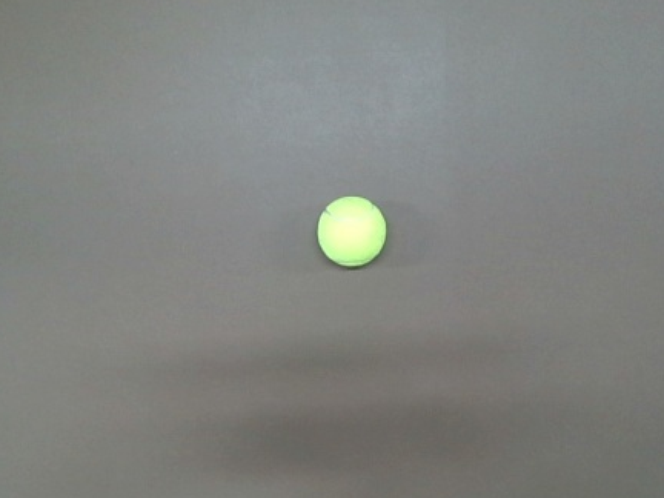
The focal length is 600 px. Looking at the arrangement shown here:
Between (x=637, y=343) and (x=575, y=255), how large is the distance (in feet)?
0.362

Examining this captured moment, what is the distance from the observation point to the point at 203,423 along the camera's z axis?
0.606 m

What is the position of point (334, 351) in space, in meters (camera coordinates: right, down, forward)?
(0.002, 0.105, 0.602)

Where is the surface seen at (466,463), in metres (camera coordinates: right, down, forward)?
(0.140, 0.223, 0.605)

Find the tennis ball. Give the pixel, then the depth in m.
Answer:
(352,231), 0.562 m

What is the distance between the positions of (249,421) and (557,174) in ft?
1.294

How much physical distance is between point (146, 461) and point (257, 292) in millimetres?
218

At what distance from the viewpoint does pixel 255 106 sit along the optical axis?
589 millimetres

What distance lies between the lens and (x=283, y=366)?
1.978 ft

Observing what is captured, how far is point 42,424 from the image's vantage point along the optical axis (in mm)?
609

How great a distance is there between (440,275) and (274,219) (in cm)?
17.5

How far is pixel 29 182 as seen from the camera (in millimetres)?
595

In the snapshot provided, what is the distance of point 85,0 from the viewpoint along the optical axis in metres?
0.583

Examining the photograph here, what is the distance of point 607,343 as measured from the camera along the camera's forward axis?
23.50 inches

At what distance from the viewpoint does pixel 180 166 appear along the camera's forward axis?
592 mm
